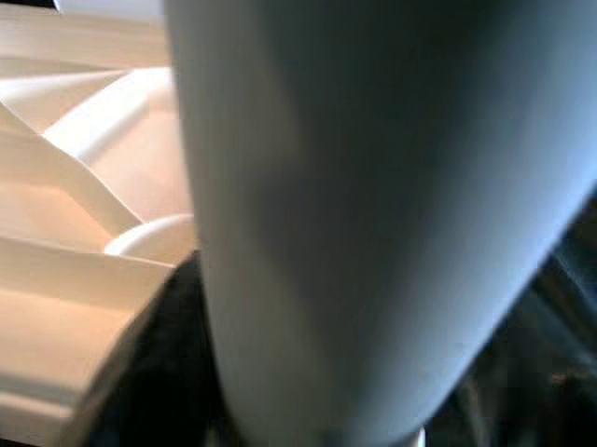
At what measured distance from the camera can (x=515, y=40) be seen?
0.027m

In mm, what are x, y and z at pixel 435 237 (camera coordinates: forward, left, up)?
(35, -13, -2)

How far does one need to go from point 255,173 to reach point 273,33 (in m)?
0.013

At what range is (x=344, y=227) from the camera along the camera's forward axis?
35 mm

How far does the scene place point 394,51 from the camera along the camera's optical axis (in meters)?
0.027

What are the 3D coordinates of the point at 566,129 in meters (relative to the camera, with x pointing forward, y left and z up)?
(0.032, -0.023, 0.008)

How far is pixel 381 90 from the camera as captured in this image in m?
0.029

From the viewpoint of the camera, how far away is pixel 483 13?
0.085 ft

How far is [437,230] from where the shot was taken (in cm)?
3.5

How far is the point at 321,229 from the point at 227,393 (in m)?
0.037

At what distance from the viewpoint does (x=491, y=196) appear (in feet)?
0.112

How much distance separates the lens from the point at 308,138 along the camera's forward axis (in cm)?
3.3

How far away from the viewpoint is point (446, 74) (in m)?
0.028

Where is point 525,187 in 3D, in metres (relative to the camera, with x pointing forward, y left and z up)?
(0.035, -0.021, 0.003)

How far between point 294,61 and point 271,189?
0.48 inches
